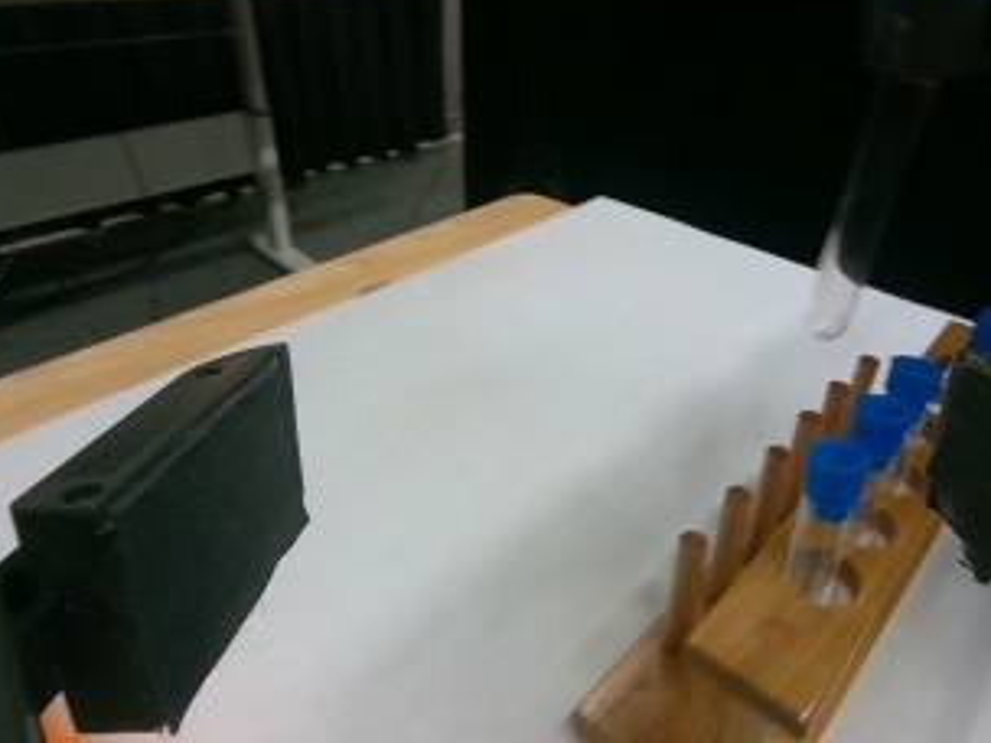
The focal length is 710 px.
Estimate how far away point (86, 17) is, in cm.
165.6
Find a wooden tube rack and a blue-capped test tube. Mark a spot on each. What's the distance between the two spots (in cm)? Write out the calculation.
Wooden tube rack: at (738, 669), depth ≈ 18.1 cm
Blue-capped test tube: at (839, 457), depth ≈ 19.5 cm
Gap across the image ≈ 6.1 cm
Depth gap = 19.5 − 18.1 = 1.4 cm
Straight-line distance = √(gap across the image² + depth gap²) = √(6.1² + 1.4²) = 6.3 cm
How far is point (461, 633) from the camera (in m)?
0.284
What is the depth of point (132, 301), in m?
1.736
